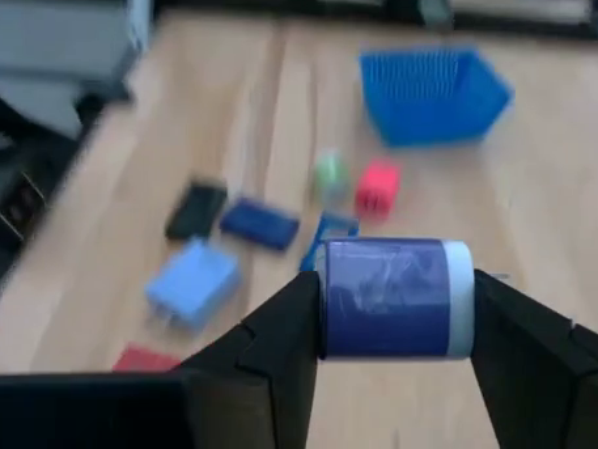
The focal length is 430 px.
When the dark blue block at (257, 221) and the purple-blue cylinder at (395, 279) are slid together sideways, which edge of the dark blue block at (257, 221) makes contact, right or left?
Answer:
right
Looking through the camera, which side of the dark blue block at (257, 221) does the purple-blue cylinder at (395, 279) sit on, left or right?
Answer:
right
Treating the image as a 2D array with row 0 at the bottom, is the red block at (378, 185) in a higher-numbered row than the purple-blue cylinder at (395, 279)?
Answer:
yes
